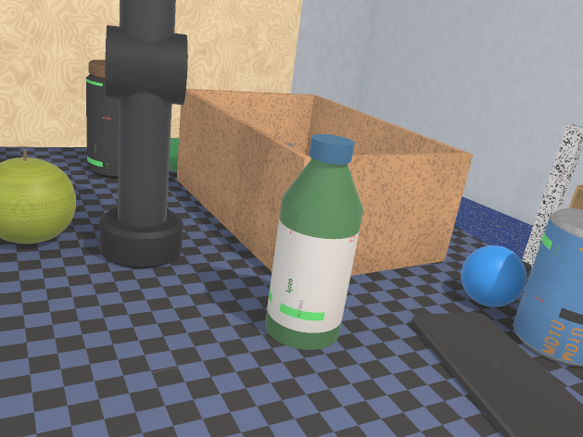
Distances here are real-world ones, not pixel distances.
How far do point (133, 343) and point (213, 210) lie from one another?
0.862ft

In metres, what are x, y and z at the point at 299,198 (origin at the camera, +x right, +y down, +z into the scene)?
(0.006, -0.014, 0.371)

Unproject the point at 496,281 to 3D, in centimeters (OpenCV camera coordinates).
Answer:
(17.9, 5.6, 47.5)

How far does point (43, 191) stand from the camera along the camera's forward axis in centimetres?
46.8

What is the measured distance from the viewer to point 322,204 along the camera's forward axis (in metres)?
0.37

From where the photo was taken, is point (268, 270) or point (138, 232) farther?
point (268, 270)

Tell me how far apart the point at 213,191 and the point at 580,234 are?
0.38 meters

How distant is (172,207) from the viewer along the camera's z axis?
63.1 centimetres

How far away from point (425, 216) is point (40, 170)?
1.199 ft

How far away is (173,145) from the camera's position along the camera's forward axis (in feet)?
2.65

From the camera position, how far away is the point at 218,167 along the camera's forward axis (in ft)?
1.98

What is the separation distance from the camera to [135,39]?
0.43 meters

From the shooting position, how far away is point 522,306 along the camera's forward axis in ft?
1.49

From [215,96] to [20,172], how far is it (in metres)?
0.30

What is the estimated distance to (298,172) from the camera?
458 millimetres
